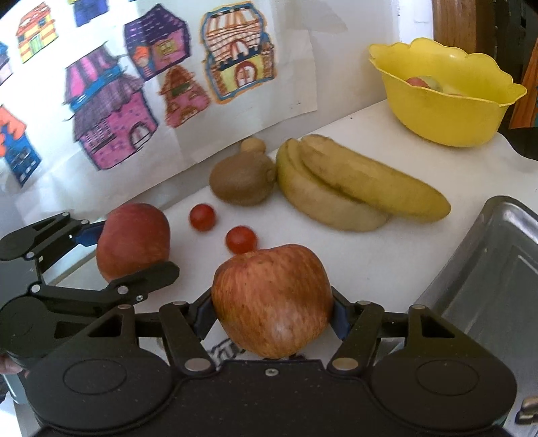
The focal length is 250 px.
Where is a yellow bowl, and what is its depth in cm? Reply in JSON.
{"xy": [445, 119], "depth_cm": 20.4}
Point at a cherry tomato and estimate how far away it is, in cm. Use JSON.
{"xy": [241, 240], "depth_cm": 19.3}
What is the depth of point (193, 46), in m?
0.178
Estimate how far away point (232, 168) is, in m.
0.220
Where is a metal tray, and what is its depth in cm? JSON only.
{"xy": [484, 290], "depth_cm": 13.7}
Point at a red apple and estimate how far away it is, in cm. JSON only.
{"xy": [271, 296], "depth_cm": 9.5}
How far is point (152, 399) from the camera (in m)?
0.040
